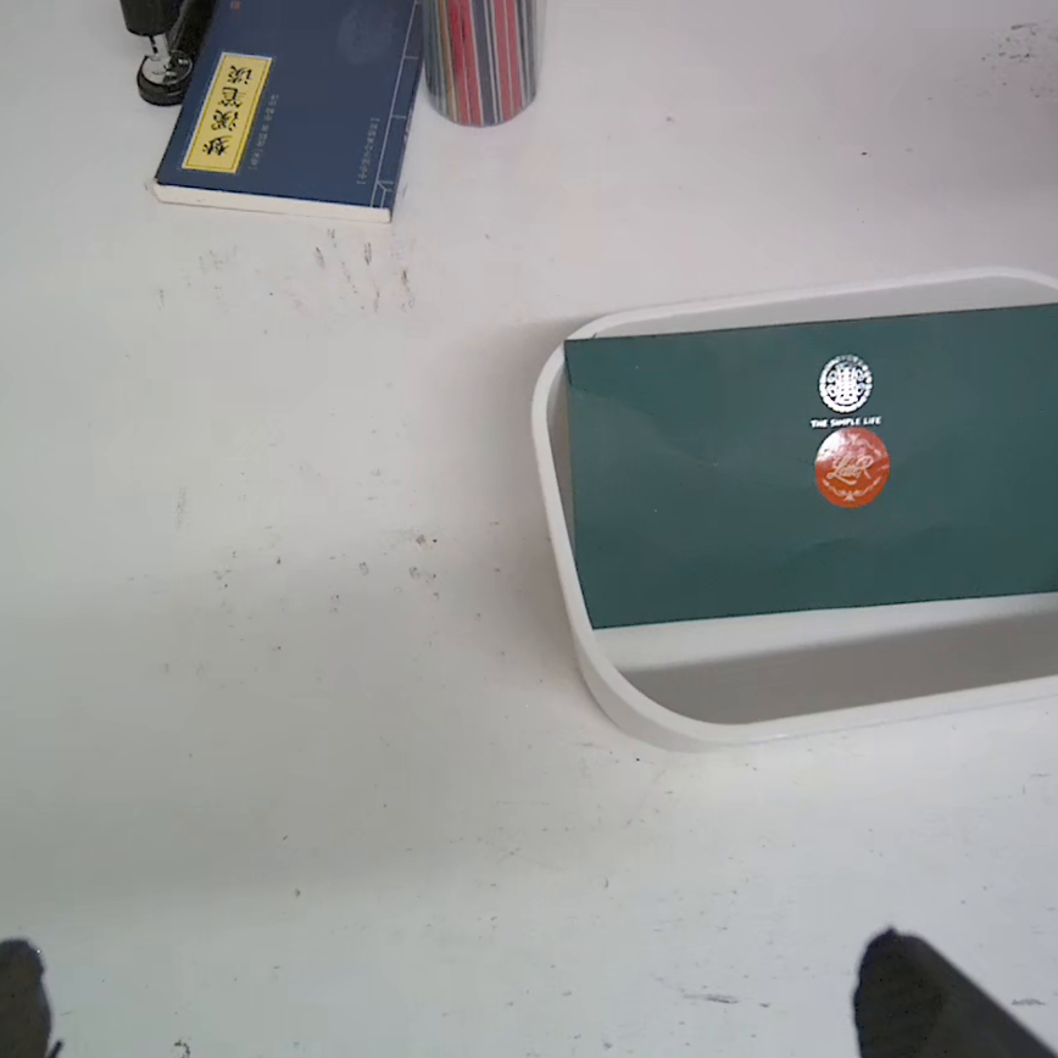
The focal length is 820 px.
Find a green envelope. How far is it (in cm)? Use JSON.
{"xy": [878, 461], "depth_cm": 30.5}
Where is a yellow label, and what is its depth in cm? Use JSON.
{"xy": [228, 116], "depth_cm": 46.0}
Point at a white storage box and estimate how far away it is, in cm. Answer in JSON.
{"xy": [699, 685], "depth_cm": 32.5}
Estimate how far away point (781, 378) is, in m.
0.300
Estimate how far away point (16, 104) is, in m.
0.479
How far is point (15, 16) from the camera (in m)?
0.513
